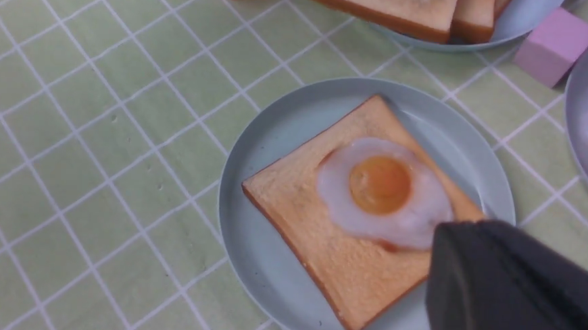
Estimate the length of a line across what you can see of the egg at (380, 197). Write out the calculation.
True size ≈ 6.7 cm
Edges: (352, 235), (414, 154)
Apparent size = √((414 - 352)² + (235 - 154)²) = 102 px
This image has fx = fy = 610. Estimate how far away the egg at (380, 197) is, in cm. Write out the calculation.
Depth = focal length · true size / apparent size = 610 · 6.7 / 102 = 40.1 cm
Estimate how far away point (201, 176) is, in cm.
43.2
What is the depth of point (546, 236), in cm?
39.6
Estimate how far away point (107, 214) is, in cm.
42.4
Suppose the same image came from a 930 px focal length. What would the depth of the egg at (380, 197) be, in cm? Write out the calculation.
Depth = focal length · true size / apparent size = 930 · 6.7 / 102 = 61.1 cm
